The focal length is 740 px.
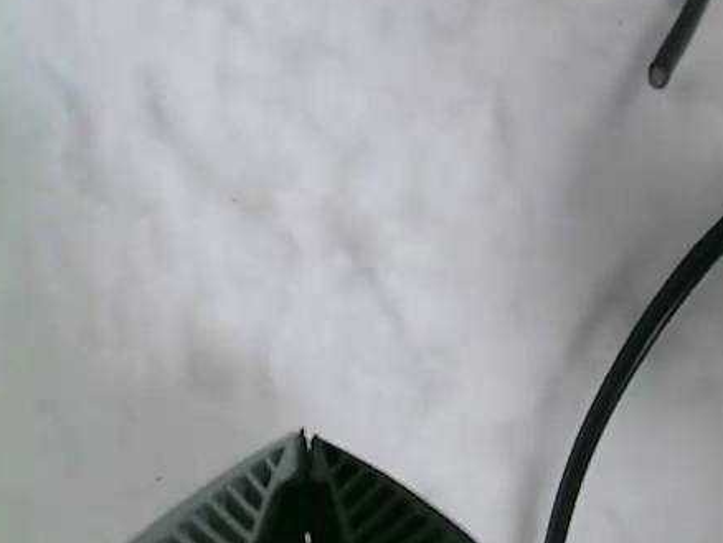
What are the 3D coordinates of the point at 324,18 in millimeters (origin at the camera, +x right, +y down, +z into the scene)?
(-8, -53, 162)

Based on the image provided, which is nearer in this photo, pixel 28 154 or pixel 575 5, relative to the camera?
pixel 575 5

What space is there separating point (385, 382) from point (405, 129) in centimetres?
5.3

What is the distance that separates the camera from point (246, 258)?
0.532 feet

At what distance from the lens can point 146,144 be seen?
0.17 metres

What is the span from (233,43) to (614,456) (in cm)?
11.7

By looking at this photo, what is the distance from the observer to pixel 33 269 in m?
0.17

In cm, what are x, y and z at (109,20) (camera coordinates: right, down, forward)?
(-5.7, -5.6, 17.3)

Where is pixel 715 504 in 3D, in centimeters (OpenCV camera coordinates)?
(6.7, 4.4, 14.0)

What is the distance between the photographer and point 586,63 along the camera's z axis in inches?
5.92

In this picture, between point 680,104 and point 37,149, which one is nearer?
point 680,104

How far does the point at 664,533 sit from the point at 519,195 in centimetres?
7.1

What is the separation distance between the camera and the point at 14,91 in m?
0.18

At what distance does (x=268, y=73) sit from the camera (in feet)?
0.54

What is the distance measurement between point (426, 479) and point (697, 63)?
97 millimetres

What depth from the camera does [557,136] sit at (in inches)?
5.93

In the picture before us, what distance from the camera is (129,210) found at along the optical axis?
0.553ft

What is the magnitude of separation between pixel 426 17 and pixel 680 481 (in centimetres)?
10.5

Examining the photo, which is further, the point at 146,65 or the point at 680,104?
the point at 146,65

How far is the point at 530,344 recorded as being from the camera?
14.9cm
